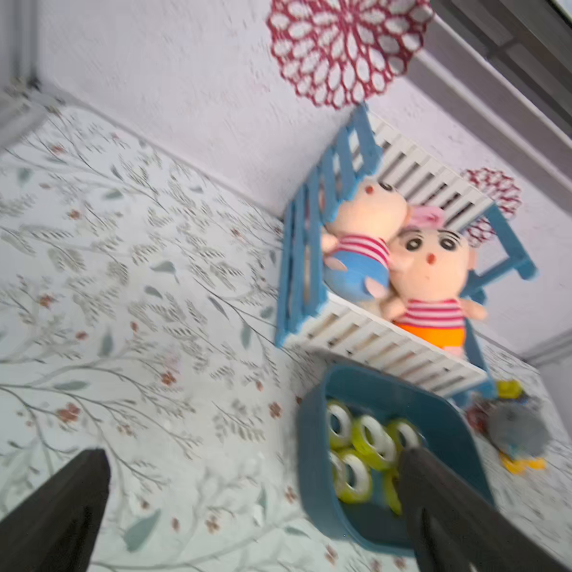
Edge to edge, the roll at column 374, row 447 spans 4 cm.
The distance separating the roll at column 374, row 447 and the tape at column 342, row 413 is roughly 5 cm.
A ruler laid along the roll at column 374, row 447 would read about 7 cm.
